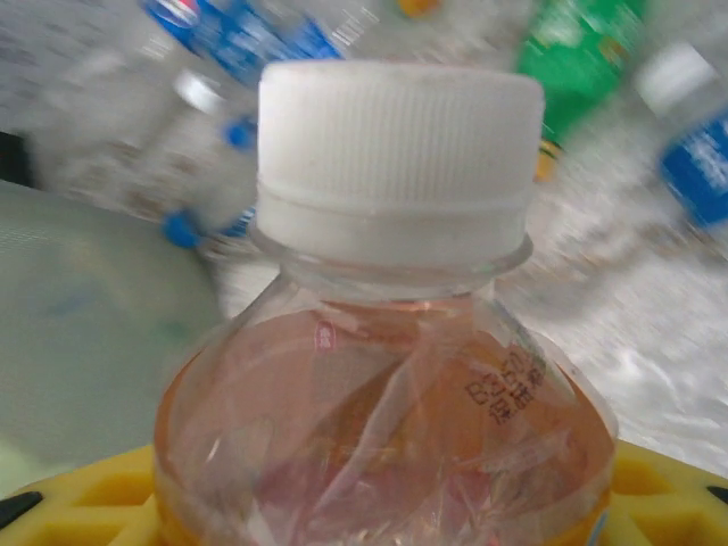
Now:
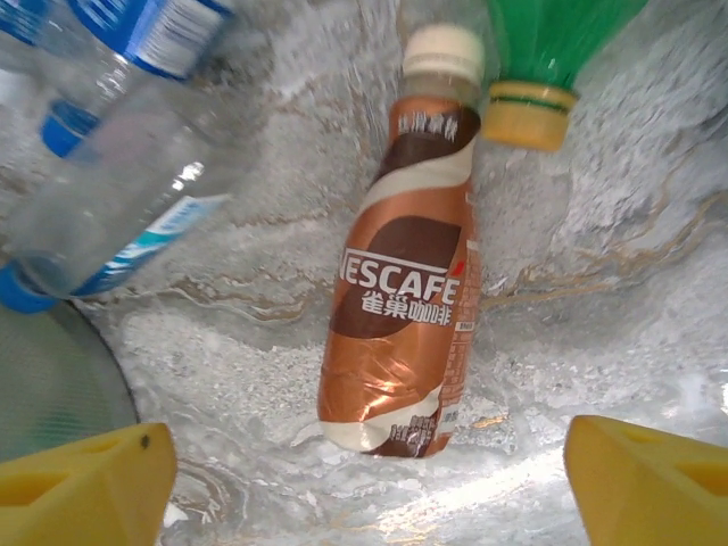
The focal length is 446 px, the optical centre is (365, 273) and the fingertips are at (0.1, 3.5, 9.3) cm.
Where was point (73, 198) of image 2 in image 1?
[225, 179]
